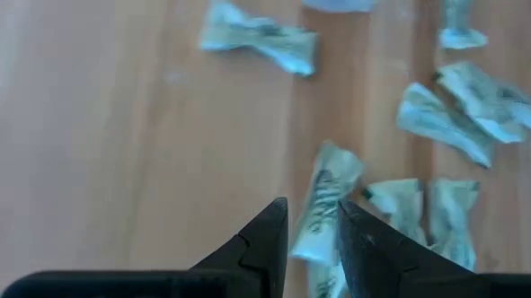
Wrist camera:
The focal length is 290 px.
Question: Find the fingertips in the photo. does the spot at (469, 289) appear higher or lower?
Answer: lower

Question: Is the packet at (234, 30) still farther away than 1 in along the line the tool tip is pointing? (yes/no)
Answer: yes

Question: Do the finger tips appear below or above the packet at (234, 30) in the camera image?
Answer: below

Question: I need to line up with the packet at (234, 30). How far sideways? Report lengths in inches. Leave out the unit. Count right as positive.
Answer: -1.6

